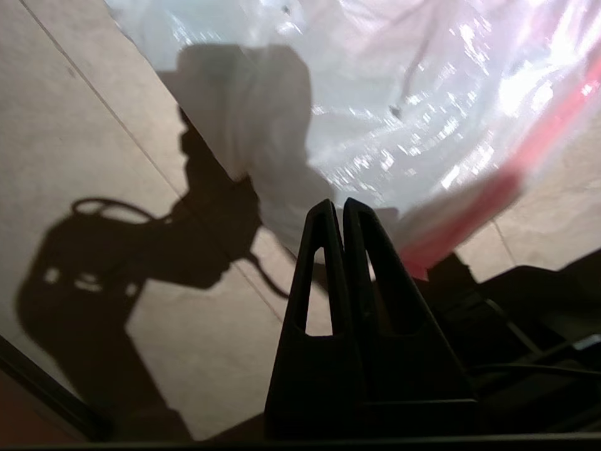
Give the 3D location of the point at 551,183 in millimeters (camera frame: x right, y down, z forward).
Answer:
(319, -54, 515)

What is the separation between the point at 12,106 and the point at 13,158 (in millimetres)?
55

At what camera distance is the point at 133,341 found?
53.9 cm

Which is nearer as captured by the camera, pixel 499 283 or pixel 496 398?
pixel 496 398

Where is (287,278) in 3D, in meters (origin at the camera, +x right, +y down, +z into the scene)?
(-0.018, 0.069, 0.531)

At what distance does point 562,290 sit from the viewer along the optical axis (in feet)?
1.87

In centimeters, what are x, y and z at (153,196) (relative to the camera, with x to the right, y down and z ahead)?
(-17.2, -3.4, 47.6)

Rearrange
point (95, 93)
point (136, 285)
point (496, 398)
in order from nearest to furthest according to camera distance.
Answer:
point (496, 398) < point (95, 93) < point (136, 285)

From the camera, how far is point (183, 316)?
0.53 m

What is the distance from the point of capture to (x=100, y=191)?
1.537ft

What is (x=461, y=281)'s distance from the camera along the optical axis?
55.2cm

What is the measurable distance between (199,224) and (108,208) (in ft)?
0.34

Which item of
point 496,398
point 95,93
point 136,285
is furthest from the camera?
point 136,285

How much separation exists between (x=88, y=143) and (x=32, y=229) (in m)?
0.13

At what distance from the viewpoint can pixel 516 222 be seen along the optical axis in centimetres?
53.0

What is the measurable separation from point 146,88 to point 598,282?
645 mm

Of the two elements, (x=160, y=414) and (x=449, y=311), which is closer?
(x=449, y=311)

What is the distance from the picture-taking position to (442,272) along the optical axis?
0.55 metres

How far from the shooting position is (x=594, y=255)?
55.7 centimetres

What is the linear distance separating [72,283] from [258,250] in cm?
23.4

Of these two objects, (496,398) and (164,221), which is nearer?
(496,398)

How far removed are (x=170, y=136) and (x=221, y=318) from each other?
0.24 metres

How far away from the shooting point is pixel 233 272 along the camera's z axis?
0.52 m
